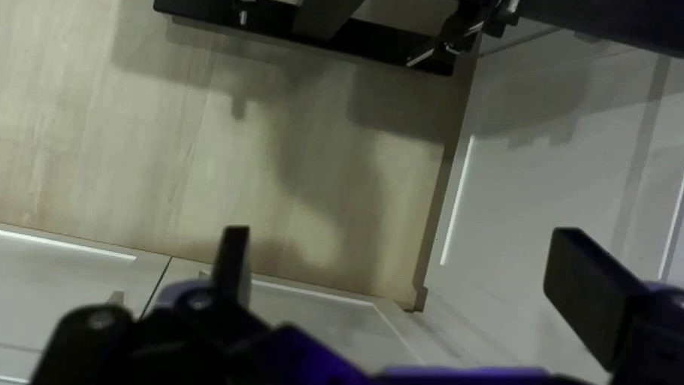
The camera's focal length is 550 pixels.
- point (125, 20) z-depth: 111.1 cm
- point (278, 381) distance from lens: 8.5 cm
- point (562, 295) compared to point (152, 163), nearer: point (562, 295)
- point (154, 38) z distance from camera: 112.5 cm
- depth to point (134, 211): 114.1 cm
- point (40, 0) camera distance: 107.7 cm
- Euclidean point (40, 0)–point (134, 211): 47.4 cm
